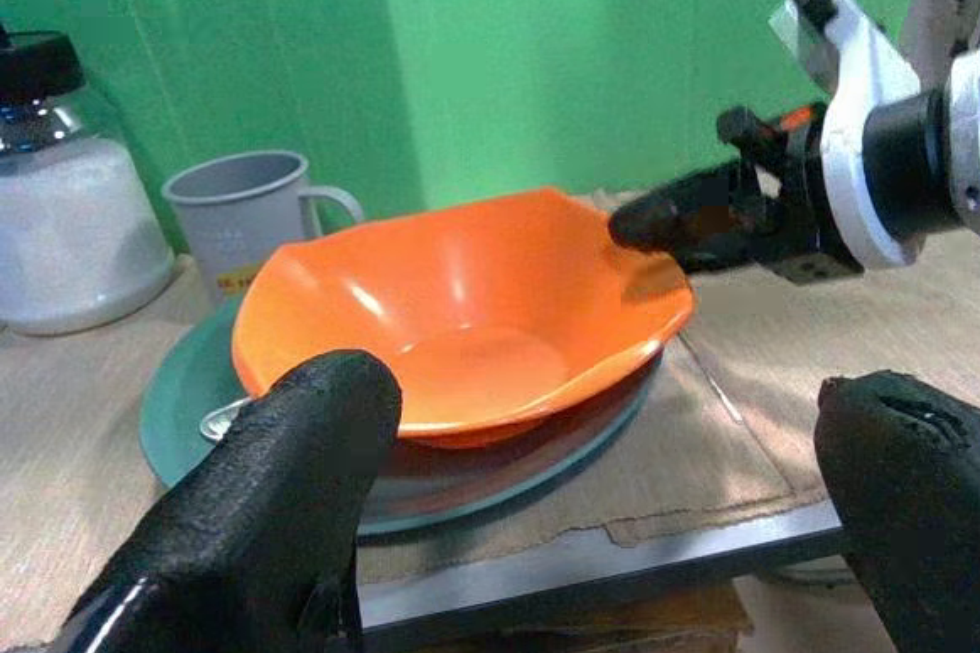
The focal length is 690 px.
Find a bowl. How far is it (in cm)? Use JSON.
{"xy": [503, 307], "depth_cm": 36.7}
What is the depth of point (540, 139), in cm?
51.1
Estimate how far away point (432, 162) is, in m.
0.505
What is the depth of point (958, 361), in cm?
33.7
